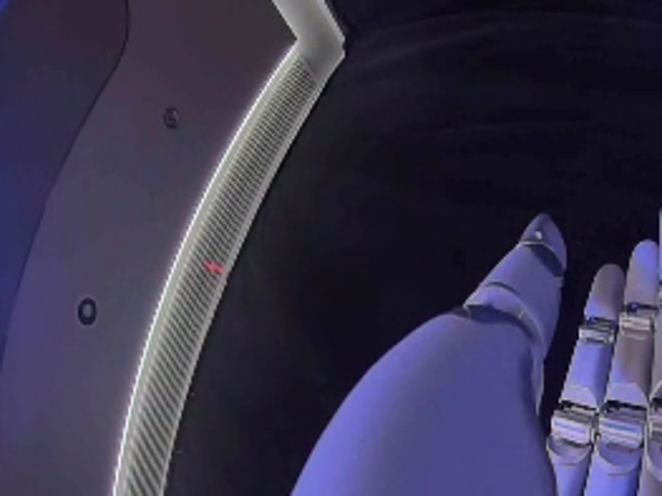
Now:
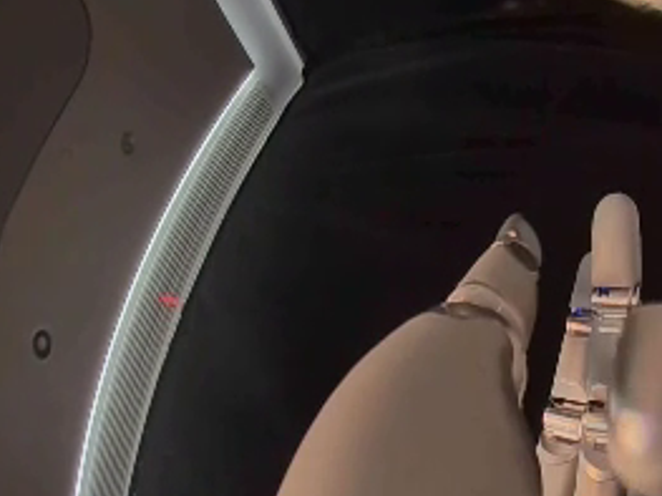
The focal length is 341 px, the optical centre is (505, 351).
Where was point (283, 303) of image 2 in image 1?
[326, 275]
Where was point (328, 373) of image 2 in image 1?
[371, 346]
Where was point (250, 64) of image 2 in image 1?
[292, 37]
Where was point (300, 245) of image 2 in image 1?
[344, 217]
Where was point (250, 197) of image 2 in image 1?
[292, 169]
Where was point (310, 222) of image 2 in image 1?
[354, 195]
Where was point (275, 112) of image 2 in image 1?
[318, 84]
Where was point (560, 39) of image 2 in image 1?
[607, 11]
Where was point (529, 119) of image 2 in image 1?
[577, 94]
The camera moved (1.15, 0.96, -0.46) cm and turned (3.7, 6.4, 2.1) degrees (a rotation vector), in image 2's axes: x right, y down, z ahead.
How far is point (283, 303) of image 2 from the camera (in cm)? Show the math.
Same point in image 1: (326, 275)
Lens distortion: too large to triangulate
Depth by eye ≈ 71.9 cm
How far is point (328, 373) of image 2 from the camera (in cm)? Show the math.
Same point in image 1: (371, 346)
Lens distortion: too large to triangulate
Depth by eye ≈ 63.0 cm
